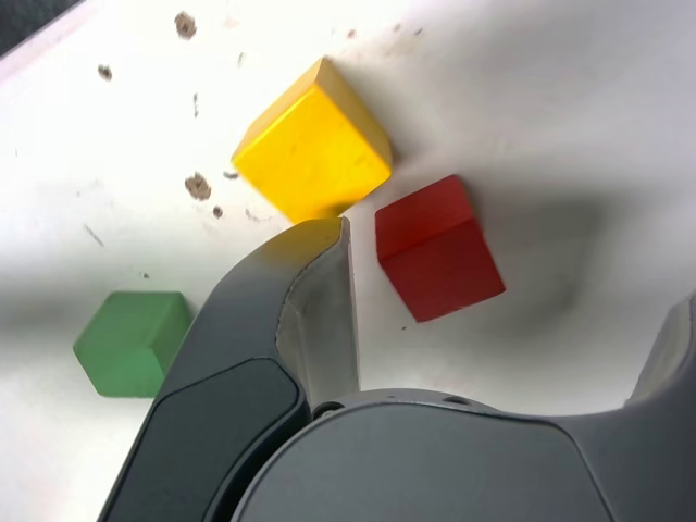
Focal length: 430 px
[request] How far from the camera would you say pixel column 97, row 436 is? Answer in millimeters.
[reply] 318
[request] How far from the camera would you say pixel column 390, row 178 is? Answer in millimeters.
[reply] 188
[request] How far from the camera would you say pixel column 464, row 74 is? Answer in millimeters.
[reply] 162
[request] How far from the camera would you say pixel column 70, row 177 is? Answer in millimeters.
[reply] 192
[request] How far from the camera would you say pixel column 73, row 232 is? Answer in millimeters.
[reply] 209
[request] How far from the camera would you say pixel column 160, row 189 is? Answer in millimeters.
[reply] 194
